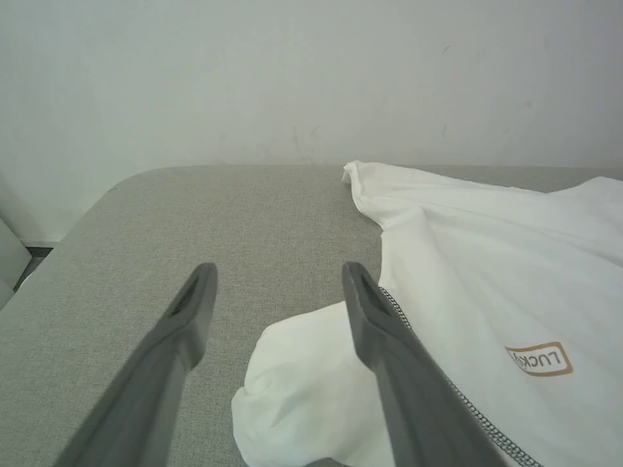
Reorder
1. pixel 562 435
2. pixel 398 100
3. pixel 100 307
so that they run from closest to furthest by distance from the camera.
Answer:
pixel 562 435, pixel 100 307, pixel 398 100

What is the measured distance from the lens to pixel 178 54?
48.0 cm

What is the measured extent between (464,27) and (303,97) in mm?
252

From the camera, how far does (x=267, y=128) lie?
556mm

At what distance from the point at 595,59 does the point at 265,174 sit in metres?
0.51

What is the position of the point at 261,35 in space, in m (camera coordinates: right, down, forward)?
(-0.075, -0.300, 0.462)

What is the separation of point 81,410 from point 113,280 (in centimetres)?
12.8

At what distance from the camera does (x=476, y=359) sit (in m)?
0.22

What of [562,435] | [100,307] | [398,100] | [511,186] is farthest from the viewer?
[398,100]

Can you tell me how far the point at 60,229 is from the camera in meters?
0.73

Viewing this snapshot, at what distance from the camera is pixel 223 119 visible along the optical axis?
550 mm

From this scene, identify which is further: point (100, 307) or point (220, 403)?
point (100, 307)

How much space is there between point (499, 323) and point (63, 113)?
2.376 ft

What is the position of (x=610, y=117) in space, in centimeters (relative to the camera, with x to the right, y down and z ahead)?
(48.0, -18.6, 51.0)

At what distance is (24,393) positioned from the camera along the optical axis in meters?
0.22

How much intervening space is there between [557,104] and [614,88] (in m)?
0.08

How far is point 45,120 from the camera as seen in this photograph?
0.55 metres

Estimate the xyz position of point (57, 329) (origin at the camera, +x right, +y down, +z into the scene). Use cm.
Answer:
(-22.1, 8.4, 25.9)

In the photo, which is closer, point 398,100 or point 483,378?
point 483,378

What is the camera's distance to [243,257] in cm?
31.2

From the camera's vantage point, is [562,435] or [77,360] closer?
[562,435]

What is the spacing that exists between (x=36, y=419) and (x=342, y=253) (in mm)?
267

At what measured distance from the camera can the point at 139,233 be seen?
0.36m
